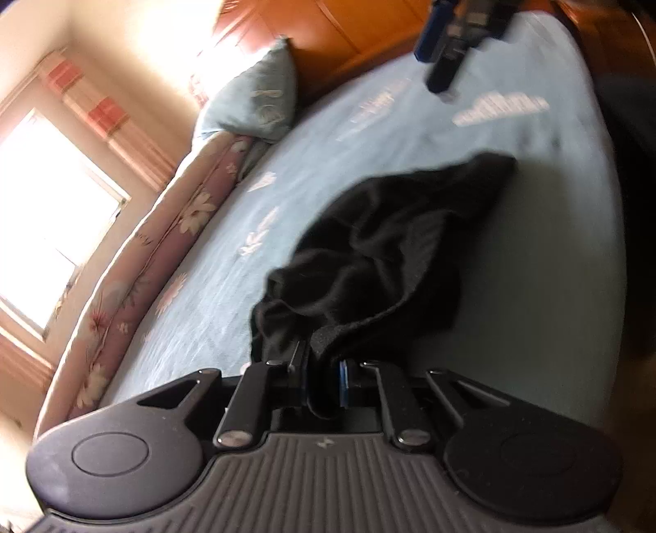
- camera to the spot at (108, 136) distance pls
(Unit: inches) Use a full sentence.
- Looking through the camera, the spot at (108, 136) is about 68.3 inches away.
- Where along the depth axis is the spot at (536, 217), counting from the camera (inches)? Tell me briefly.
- The spot at (536, 217) sits 6.6 inches from the camera.
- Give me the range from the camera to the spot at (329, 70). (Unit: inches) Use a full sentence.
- Seen from the camera, the spot at (329, 70) lies at a depth of 35.5 inches.
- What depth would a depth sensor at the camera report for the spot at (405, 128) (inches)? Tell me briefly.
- The depth at the spot at (405, 128) is 14.9 inches.
